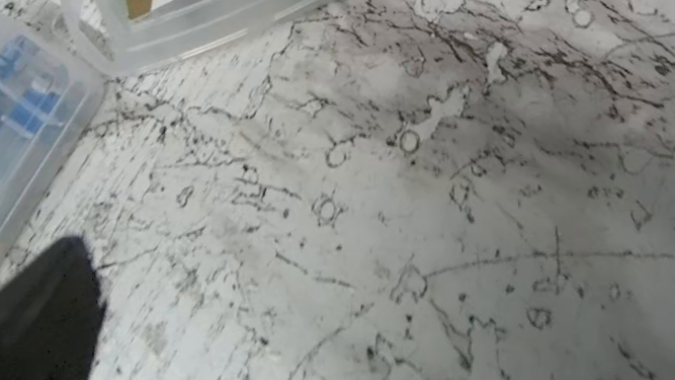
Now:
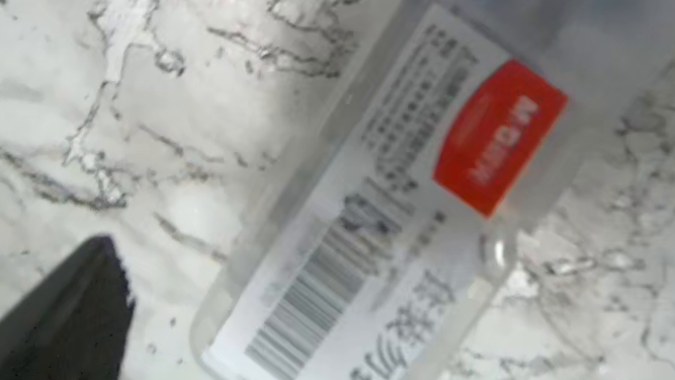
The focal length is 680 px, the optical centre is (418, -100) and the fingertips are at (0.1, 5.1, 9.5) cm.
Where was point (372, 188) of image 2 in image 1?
out of view
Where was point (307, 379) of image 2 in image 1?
out of view
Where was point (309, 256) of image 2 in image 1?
out of view
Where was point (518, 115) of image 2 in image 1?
out of view
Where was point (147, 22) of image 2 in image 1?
out of view
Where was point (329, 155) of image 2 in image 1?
out of view
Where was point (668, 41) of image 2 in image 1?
[13, 188]
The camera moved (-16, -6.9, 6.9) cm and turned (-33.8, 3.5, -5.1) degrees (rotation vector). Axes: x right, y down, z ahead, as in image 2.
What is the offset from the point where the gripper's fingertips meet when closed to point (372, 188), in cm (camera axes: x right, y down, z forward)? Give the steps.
Same point in image 1: out of view, so can't triangulate
Depth by eye ~ 11.4 cm
Right of the camera ~ -0.8 cm
Down from the camera ~ 4.5 cm
From the fingertips = (right, down, depth) - fingertips = (-0.8, 4.5, 11.4) - (0.1, 5.1, 9.5) = (-0.9, -0.6, 1.9) cm
Would the fingertips close on that exact spot? no
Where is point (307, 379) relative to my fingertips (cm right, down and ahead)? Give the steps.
Same point in image 1: out of view, so can't triangulate
Depth by eye ~ 11.9 cm
Right of the camera ~ -1.9 cm
Down from the camera ~ 7.8 cm
From the fingertips = (right, down, depth) - fingertips = (-1.9, 7.8, 11.9) - (0.1, 5.1, 9.5) = (-2.0, 2.7, 2.4) cm
Would the fingertips close on that exact spot? no
